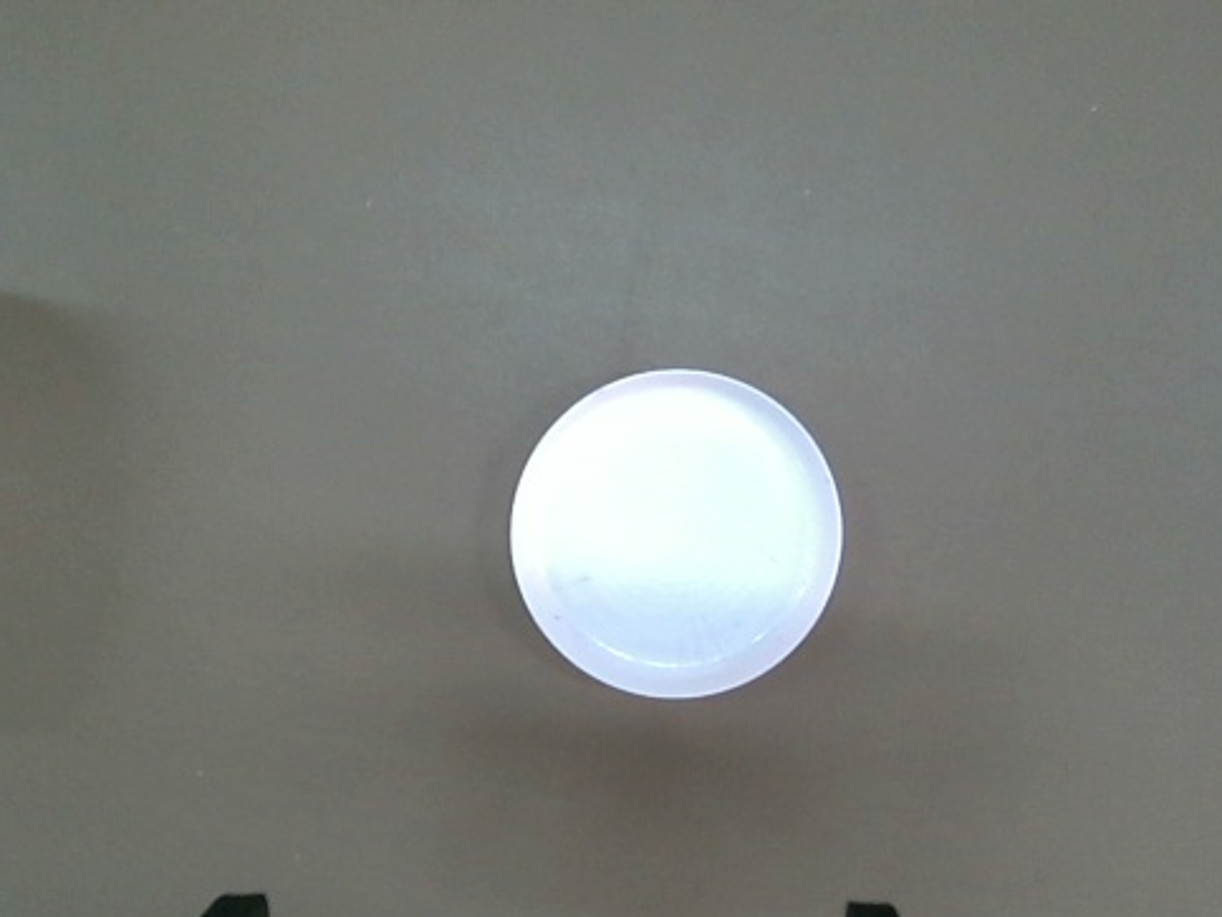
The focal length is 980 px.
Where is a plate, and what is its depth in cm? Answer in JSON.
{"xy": [677, 534], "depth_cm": 56.1}
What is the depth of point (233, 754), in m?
0.59
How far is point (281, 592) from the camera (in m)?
0.57
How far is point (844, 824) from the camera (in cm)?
59.1
